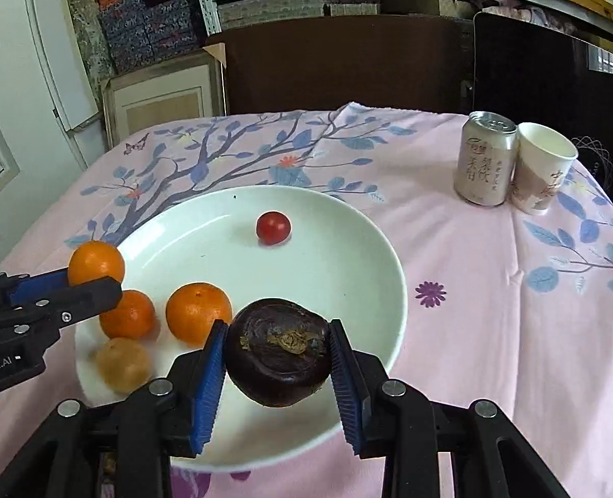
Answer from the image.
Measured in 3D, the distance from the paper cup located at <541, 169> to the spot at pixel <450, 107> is 82cm.
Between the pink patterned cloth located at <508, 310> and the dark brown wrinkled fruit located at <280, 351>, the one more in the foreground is the dark brown wrinkled fruit.
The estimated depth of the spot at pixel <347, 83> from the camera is 97cm.
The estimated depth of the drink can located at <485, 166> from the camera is 28cm.
